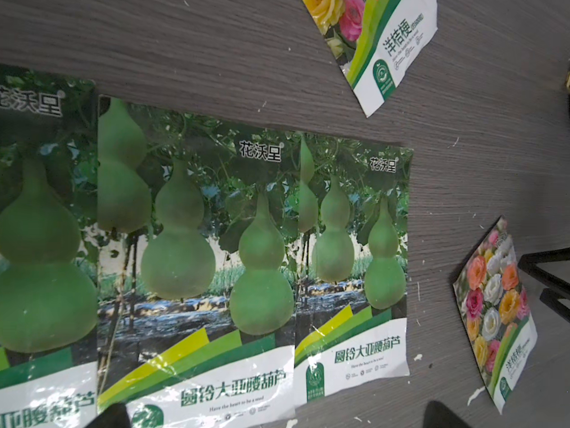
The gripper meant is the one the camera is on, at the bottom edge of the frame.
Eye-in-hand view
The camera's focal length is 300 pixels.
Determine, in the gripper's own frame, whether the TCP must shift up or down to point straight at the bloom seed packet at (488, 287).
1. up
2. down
2
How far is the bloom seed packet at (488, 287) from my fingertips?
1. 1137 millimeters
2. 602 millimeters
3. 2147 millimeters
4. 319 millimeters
4
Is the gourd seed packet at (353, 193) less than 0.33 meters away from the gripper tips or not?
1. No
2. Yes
2
